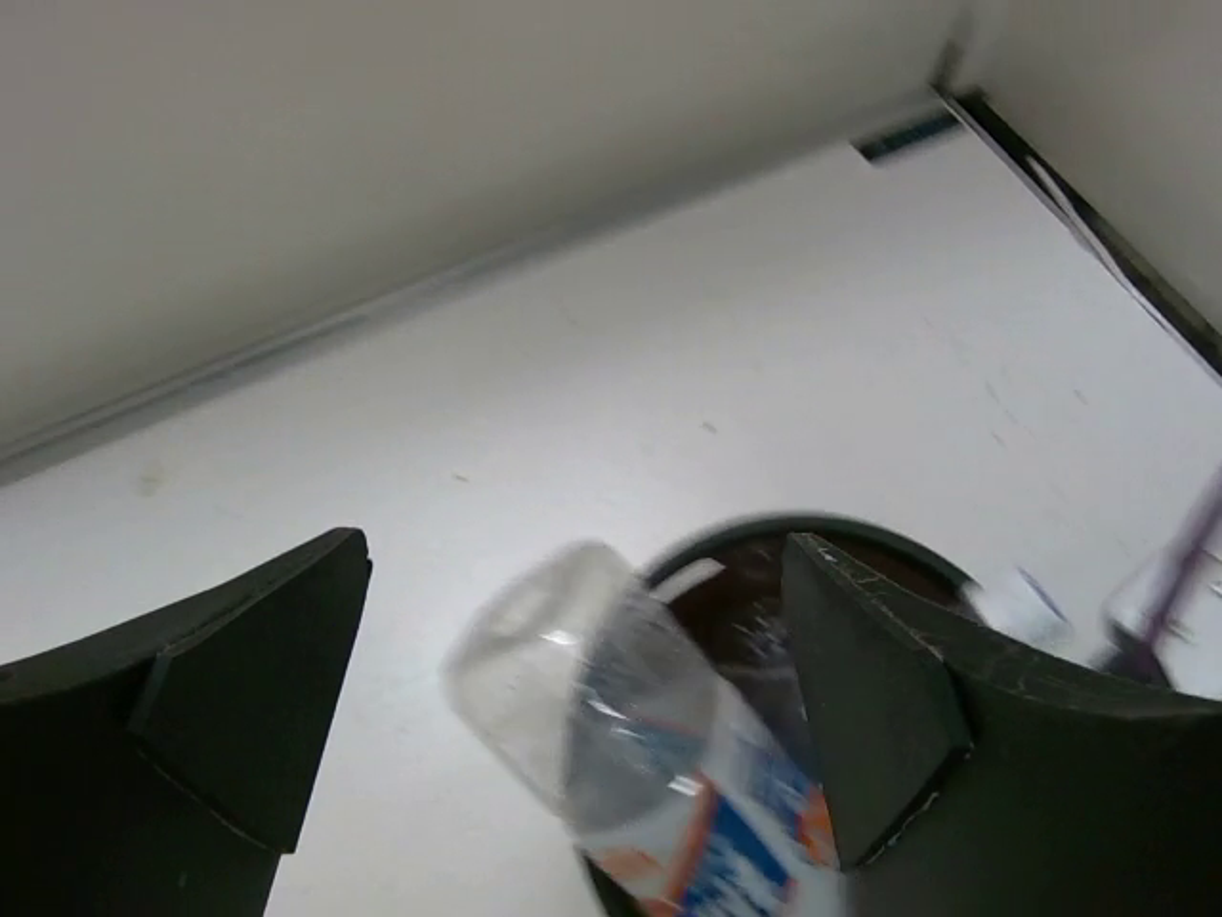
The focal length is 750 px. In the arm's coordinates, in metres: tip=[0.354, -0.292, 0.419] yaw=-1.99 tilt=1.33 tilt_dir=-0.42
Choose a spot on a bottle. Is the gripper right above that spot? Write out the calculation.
Bottle: at (745, 826)
Spot straight below the gripper: (605, 747)
Error right in the picture ≈ 0.049 m
Error up in the picture ≈ -0.049 m
Picture right, in the arm's axes = (cos(yaw), sin(yaw)) = (cos(-1.99), sin(-1.99)) = (-0.407, -0.913)
Picture up, in the arm's axes = (-sin(yaw), cos(yaw)) = (0.913, -0.407)
Move = error right × picture right + error up × picture up = 0.049 × (-0.407, -0.913) + (-0.049) × (0.913, -0.407) = (-0.065, -0.025) m
Target = tip + move = (0.354, -0.292) + (-0.065, -0.025) = (0.289, -0.317) m
Distance to move = √((-0.065)² + (-0.025)²) = 0.070 m
Lined up (within 0.02 m)? 0.070 ≥ 0.02, so no
